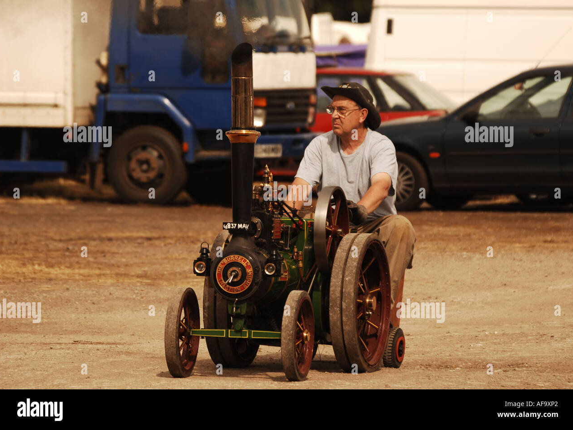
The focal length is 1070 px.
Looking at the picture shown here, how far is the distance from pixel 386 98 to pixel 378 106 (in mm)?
224

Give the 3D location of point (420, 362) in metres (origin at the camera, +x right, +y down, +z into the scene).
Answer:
(0.82, 0.90, 6.53)

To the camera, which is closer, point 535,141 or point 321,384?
point 321,384

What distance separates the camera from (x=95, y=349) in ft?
22.7

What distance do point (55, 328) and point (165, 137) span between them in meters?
7.75

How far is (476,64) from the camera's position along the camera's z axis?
17669mm

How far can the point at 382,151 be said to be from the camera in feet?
21.5

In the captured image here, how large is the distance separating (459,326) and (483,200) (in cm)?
856

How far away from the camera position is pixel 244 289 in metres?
5.48

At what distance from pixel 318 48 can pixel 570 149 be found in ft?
43.4

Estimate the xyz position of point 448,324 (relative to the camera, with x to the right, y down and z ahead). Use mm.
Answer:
(1218, 821, 8069)

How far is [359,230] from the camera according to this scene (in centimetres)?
658

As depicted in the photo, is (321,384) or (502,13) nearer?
(321,384)

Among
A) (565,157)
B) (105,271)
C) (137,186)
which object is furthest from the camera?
(137,186)

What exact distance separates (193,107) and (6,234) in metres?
3.71

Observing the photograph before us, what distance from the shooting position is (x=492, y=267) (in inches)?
406

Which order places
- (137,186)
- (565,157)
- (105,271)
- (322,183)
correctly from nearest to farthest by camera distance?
1. (322,183)
2. (105,271)
3. (565,157)
4. (137,186)

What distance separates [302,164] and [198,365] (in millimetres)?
1396

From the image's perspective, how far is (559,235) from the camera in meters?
12.1

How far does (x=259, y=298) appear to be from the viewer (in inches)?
221

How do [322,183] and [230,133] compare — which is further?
[322,183]

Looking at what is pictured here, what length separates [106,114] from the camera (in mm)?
15534
